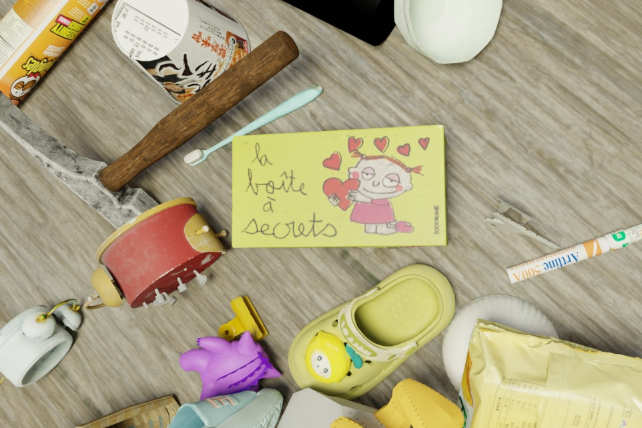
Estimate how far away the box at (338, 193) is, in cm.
63.7
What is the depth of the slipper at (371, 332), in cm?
61.4
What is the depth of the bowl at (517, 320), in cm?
59.2
